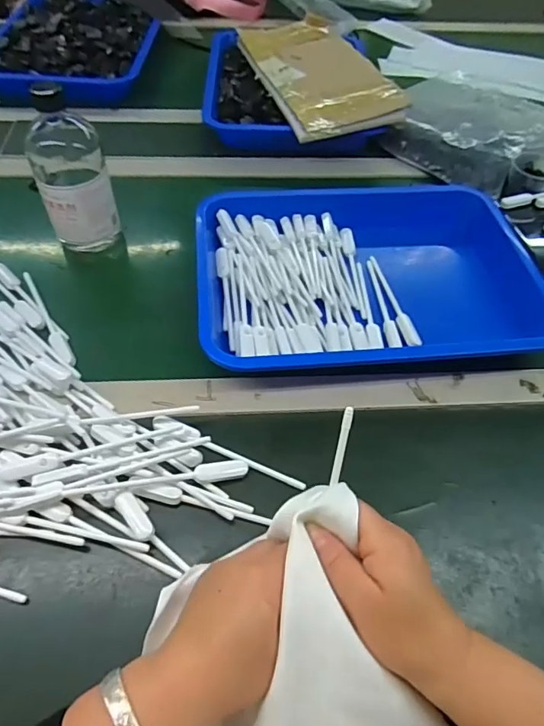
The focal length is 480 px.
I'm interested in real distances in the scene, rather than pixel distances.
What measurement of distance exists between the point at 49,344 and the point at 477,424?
0.419 metres

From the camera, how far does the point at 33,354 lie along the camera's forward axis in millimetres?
464

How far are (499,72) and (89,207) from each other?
2.872ft

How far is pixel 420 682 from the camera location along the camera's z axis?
0.899 ft

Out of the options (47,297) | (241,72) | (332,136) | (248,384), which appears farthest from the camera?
(241,72)

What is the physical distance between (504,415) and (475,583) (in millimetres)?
164

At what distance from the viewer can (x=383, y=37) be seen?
1.004m

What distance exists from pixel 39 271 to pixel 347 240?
0.363 meters

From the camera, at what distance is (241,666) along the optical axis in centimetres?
26.5

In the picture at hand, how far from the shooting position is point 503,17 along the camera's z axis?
1107 millimetres

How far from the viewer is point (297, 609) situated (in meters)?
0.276

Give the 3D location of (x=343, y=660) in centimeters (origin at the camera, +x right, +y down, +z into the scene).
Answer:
(4.0, 16.7, 27.2)

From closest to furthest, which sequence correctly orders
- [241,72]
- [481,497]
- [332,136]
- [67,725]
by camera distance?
[67,725]
[481,497]
[332,136]
[241,72]

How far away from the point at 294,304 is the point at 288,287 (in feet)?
0.073

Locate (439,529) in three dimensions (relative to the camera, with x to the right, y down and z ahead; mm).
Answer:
(135, 135, 392)

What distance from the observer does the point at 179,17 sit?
966mm

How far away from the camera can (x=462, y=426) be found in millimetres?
454

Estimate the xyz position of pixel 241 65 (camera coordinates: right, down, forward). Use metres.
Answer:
(-0.051, -0.495, 0.808)

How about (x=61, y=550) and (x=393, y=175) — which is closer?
(x=61, y=550)

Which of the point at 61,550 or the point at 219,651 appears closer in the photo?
the point at 219,651

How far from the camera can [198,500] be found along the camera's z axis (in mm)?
389

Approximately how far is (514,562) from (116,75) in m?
0.881

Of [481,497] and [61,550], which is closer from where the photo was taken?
[61,550]
